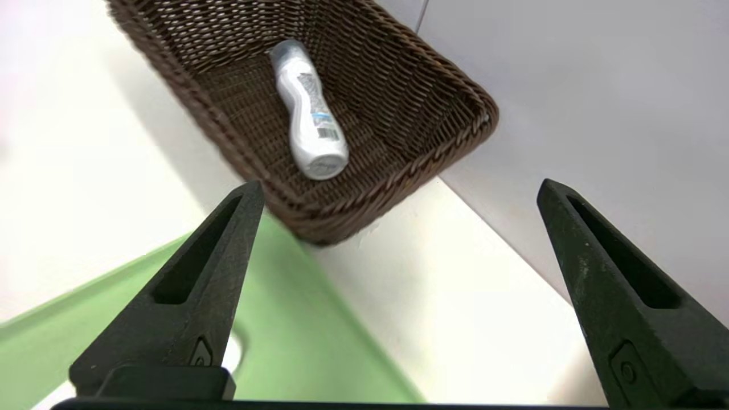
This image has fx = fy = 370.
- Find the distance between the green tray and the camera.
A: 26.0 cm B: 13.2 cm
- A
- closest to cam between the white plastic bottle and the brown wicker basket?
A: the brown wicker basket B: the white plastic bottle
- B
